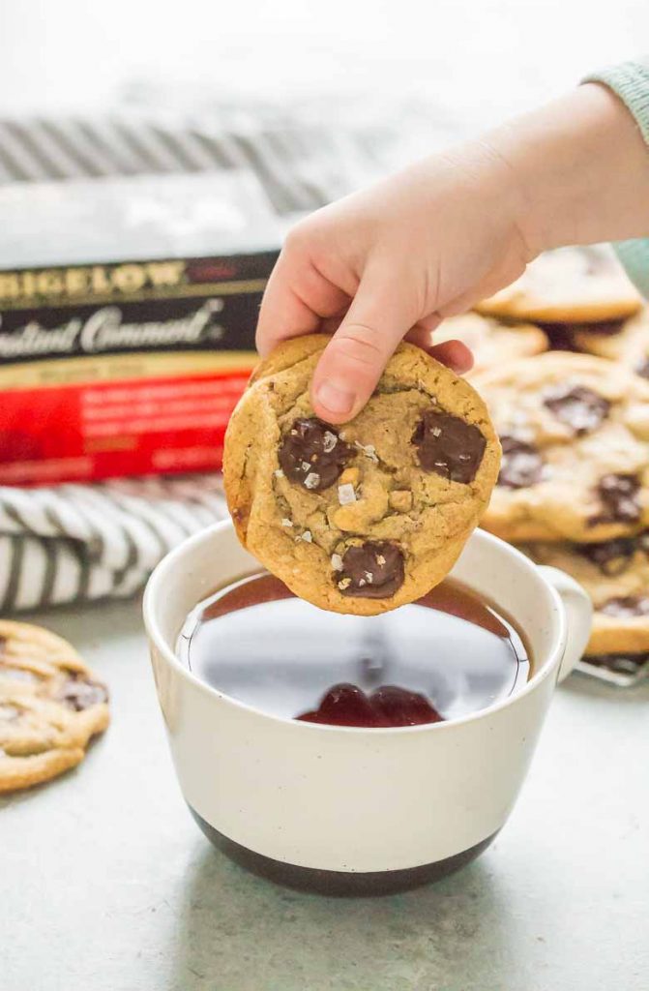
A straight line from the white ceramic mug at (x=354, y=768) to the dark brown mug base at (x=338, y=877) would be 39mm long.
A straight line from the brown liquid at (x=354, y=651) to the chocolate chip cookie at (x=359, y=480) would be 63mm long.
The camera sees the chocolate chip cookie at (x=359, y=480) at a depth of 488mm.
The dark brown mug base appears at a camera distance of 492mm.
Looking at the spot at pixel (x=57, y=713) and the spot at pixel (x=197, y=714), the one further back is the spot at pixel (x=57, y=713).
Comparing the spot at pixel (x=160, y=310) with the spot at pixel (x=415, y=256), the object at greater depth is the spot at pixel (x=160, y=310).
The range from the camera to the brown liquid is 529mm.
